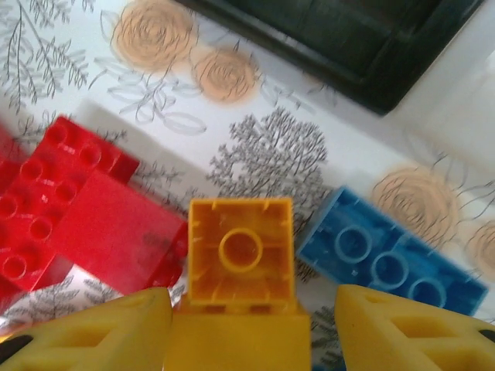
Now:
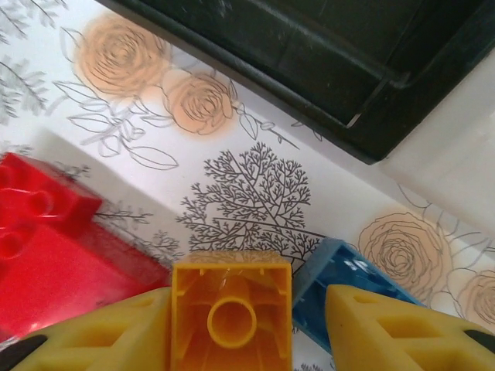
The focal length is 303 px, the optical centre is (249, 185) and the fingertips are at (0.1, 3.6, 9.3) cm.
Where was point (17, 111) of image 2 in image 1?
[63, 85]
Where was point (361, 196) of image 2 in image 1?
[374, 154]
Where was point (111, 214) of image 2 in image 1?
[148, 173]
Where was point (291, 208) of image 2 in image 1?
[310, 166]
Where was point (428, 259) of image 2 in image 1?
[437, 211]
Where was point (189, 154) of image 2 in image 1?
[215, 119]
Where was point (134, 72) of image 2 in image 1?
[165, 48]
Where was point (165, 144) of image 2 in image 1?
[193, 111]
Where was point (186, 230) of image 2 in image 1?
[215, 187]
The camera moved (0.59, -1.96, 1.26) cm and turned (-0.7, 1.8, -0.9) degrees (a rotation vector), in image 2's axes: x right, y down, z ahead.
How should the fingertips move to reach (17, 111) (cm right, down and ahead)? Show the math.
In image 1: (63, 85)
Lens distortion: small
With the camera's turn undone = (63, 85) rotated by (0.7, -1.8, 0.9) degrees = (50, 76)
Disparity in y = 76 - 111 = -35 px
Pixels from centre = 76 - 185 = -109 px
Depth = (focal length · move down - pixels from centre · move ahead) / disparity = (303 · (-1.96) - (-109) · 1.26) / (-35) = (-593.88 - (-137.34)) / (-35) = -456.54 / (-35) = 13.0 cm
Right of the camera ≈ -10.1 cm
Down from the camera ≈ -3.2 cm
Offset = (right, down, depth) - fingertips = (-10.1, -3.2, 13.0) - (0.1, 3.6, 9.3) = (-10.2, -6.8, 3.7) cm
Between the fingers? no
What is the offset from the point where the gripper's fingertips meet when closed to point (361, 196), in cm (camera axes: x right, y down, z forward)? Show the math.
In image 1: (374, 154)
Lens distortion: small
With the camera's turn undone = (374, 154) rotated by (0.7, -1.8, 0.9) degrees = (364, 153)
Disparity in y = 153 - 196 = -43 px
Pixels from centre = 153 - 185 = -32 px
Depth = (focal length · move down - pixels from centre · move ahead) / disparity = (303 · (-1.96) - (-32) · 1.26) / (-43) = (-593.88 - (-40.32)) / (-43) = -553.56 / (-43) = 12.9 cm
Right of the camera = (x - centre x) · depth / focal length = (361 - 249) · 12.9 / 303 = 4.8 cm
Down from the camera = (y - centre y) · depth / focal length = (196 - 185) · 12.9 / 303 = 0.5 cm
Offset = (right, down, depth) - fingertips = (4.8, 0.5, 12.9) - (0.1, 3.6, 9.3) = (4.7, -3.1, 3.6) cm
Between the fingers? no
